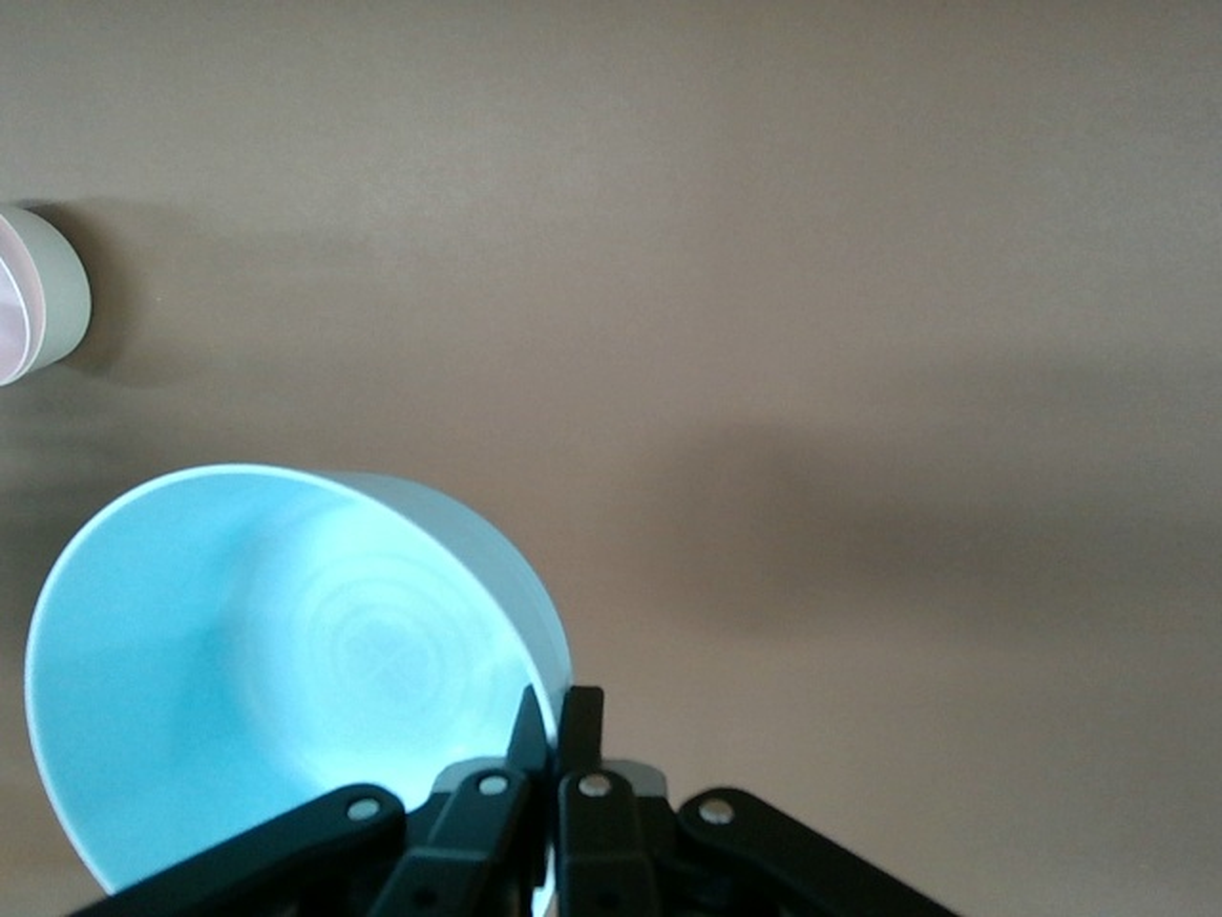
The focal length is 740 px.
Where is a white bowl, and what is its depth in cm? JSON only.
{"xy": [71, 308], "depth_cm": 46.3}
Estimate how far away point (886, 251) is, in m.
0.386
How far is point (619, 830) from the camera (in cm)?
10.5
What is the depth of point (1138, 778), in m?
0.435
